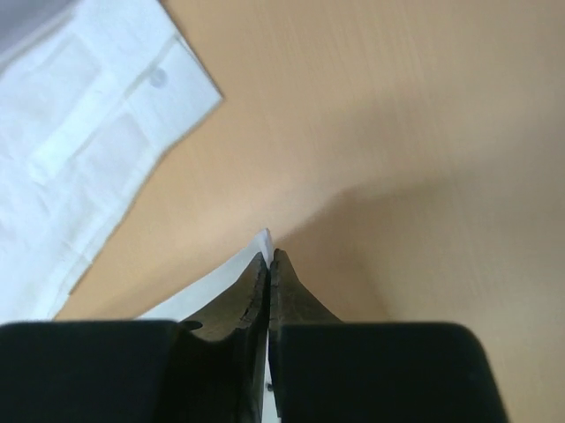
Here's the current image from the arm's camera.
Is the distance from the camera to the spot at (46, 289) smaller than the distance from the camera to the spot at (187, 65)? Write 1 for yes and 0 for no.
Answer: 0
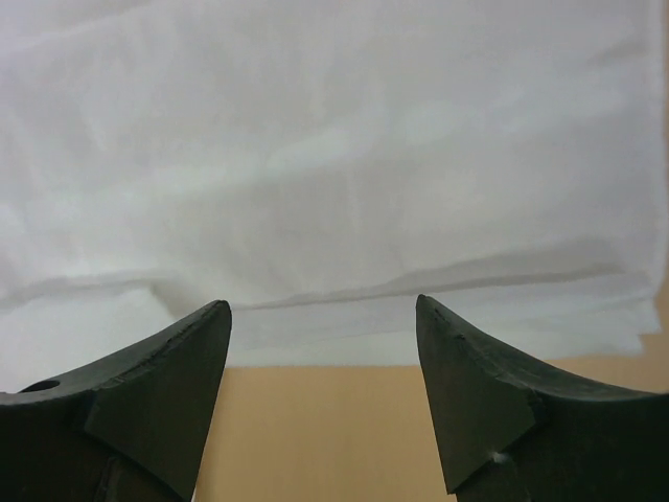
Is the distance from the camera to the spot at (176, 21) smaller than the distance from the camera to the spot at (245, 369)? Write 1 for yes and 0 for no.
Answer: 1
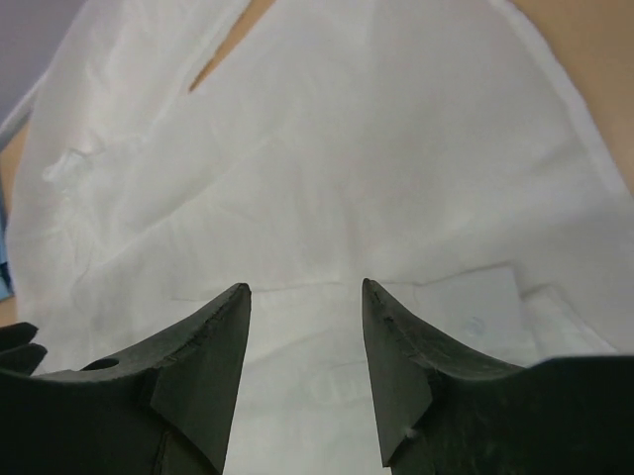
Is the distance from the camera to the spot at (341, 400) smaller than the distance from the camera to the spot at (230, 372)? Write 1 for yes and 0 for no.
Answer: 0
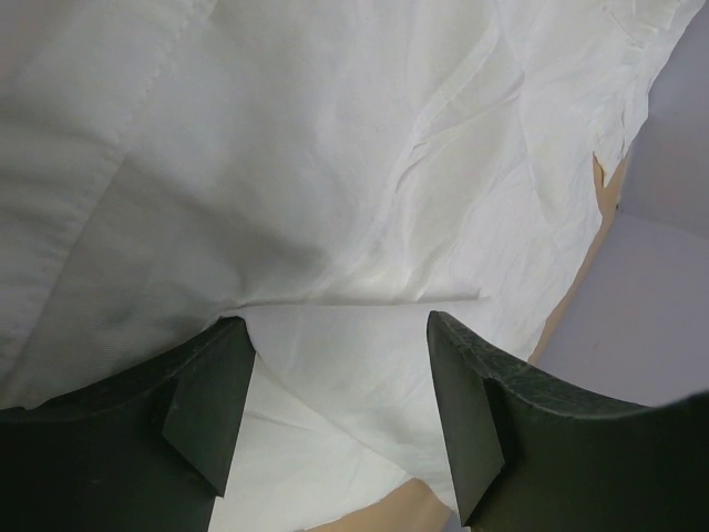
Is the distance from the camera to the spot at (339, 384) smaller than the distance from the camera to the spot at (101, 133)? Write 1 for yes and 0 for no.
Answer: 0
